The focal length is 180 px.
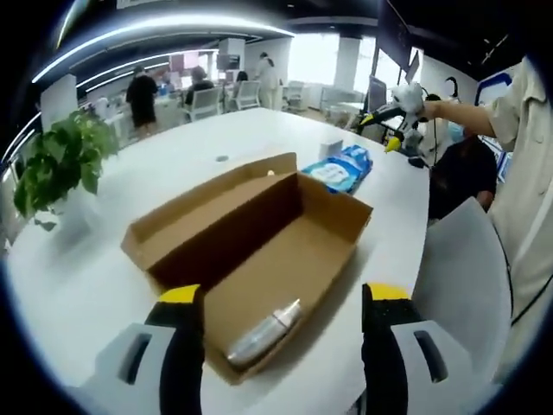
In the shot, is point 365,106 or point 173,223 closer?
point 173,223

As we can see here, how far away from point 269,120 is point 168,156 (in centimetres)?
58.0

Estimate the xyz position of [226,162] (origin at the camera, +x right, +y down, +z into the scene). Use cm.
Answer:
(-17.2, -13.3, 52.4)

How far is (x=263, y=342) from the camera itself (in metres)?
0.162

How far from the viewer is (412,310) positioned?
0.207 feet

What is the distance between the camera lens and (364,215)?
27.6cm

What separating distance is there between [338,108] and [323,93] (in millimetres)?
2589

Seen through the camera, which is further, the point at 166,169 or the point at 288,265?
the point at 166,169

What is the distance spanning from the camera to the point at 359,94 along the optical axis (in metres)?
3.805

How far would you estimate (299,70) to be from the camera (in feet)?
14.104

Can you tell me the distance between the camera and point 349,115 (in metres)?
2.275

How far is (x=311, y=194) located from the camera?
329 mm

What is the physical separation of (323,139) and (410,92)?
1.564 ft

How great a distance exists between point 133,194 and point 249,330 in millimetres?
457

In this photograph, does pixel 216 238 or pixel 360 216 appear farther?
pixel 360 216

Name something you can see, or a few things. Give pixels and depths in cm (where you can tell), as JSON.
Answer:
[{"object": "blue soft pack", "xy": [341, 169], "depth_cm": 46.3}, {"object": "white table", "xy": [113, 285]}]

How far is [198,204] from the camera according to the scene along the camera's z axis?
0.349 metres

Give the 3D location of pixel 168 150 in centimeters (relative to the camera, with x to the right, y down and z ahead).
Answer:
(-45.3, -22.1, 59.5)
